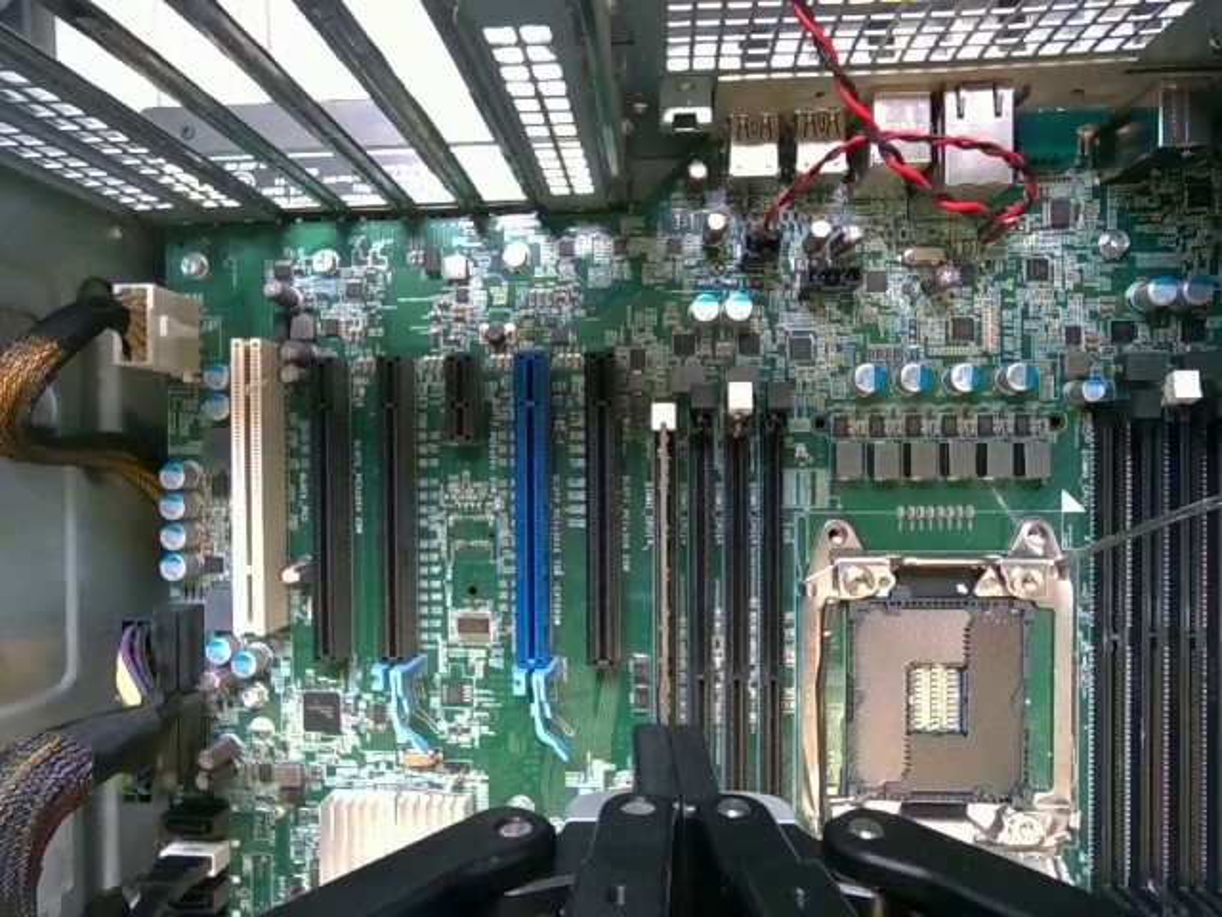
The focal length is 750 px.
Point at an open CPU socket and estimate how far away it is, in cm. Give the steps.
Pixel: (936, 698)
Opposite edges: (802, 697), (1075, 697)
Size in the image = 1075 - 802 = 273 px
Actual size ≈ 7.8 cm
Distance from the camera = focal length · actual size / size in the image = 750 · 7.8 / 273 = 21.4 cm
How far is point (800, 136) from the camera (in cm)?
20.2
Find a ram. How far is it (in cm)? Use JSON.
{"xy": [663, 574], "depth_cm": 21.7}
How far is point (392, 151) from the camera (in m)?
0.188
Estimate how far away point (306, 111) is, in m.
0.160
